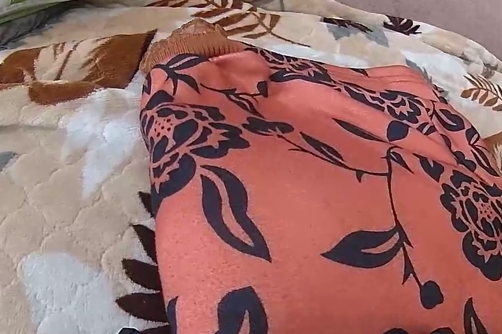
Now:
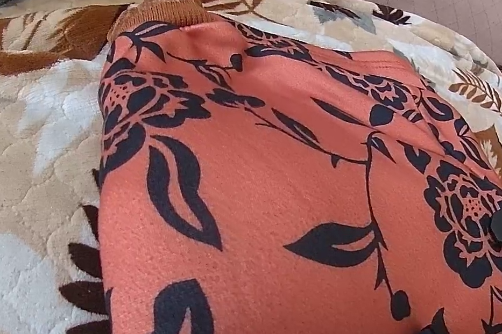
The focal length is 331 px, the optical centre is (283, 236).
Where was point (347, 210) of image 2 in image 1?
[374, 217]
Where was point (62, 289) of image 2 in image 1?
[119, 300]
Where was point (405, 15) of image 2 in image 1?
[415, 24]
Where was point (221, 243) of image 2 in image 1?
[270, 255]
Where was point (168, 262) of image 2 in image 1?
[227, 273]
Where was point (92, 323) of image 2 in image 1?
[151, 329]
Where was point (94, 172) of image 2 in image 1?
[142, 194]
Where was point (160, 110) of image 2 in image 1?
[205, 142]
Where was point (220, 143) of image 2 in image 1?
[262, 169]
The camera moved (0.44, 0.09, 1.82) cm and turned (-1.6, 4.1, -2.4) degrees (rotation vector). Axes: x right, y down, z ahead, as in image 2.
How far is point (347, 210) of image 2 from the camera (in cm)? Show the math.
Match in image 1: (374, 217)
Lens distortion: small
Corrected for the turn = (374, 217) rotated by (1.6, -4.1, 2.4) degrees = (350, 211)
Shift in x = 350 - 347 = 3 px, too small to triangulate
Depth by eye: about 10.4 cm
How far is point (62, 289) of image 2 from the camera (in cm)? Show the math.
Match in image 1: (119, 300)
Lens distortion: too large to triangulate
Depth by eye: about 10.8 cm
